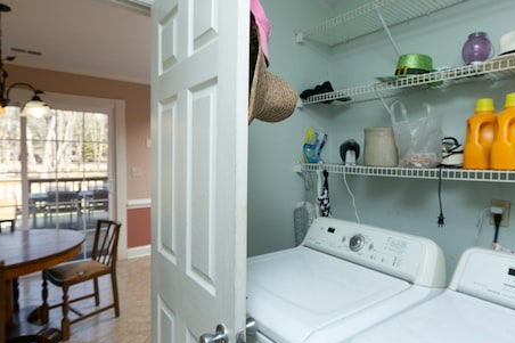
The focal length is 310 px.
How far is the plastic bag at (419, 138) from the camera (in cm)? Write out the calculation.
Opposite edges: (425, 103), (425, 168)
Physical span ≈ 28.0 cm
Span in pixels = 168 − 103 = 65 px
Depth = focal length × physical span ÷ span in pixels = 310 × 28.0 ÷ 65 = 133.5 cm
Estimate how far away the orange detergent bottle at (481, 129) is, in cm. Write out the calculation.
Opposite edges: (484, 97), (475, 169)
Physical span ≈ 27.2 cm
Span in pixels = √((484 − 475)² + (169 − 97)²) = 73 px
Depth = focal length × physical span ÷ span in pixels = 310 × 27.2 ÷ 73 = 115.5 cm
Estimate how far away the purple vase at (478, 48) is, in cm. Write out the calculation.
Opposite edges: (476, 31), (476, 62)
Physical span ≈ 12.3 cm
Span in pixels = 62 − 31 = 31 px
Depth = focal length × physical span ÷ span in pixels = 310 × 12.3 ÷ 31 = 123.0 cm
